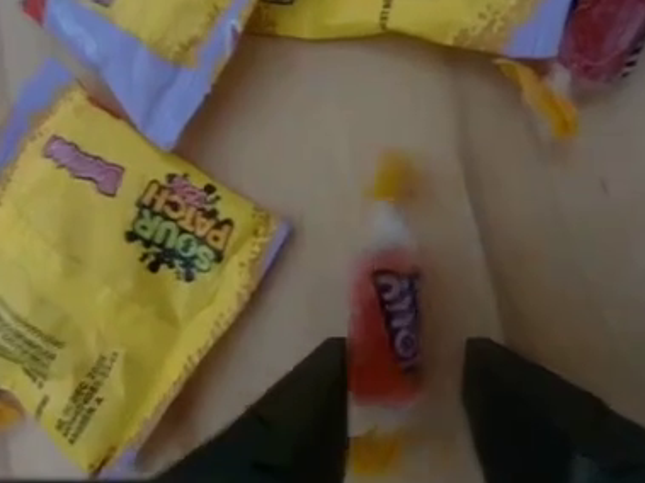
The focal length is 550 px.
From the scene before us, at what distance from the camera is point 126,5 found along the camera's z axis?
0.403 ft

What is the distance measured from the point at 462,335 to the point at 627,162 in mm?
44

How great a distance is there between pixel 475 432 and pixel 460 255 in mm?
34

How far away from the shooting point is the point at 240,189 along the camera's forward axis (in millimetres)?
127

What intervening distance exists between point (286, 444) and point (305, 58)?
87mm

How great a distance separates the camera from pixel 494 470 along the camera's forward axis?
0.087 meters

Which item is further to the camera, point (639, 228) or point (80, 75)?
point (80, 75)

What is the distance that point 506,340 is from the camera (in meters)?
0.104

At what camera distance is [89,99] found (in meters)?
0.132

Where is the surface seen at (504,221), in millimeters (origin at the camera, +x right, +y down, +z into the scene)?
(35, -4, 105)

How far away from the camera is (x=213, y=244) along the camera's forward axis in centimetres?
12.3

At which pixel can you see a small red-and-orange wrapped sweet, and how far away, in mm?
(383, 323), 98 mm

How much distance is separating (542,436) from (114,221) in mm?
98

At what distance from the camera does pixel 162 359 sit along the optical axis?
125 mm

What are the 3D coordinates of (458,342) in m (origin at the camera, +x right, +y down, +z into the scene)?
(0.027, 0.020, 0.107)

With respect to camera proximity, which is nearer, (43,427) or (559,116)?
(559,116)

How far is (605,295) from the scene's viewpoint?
98 millimetres
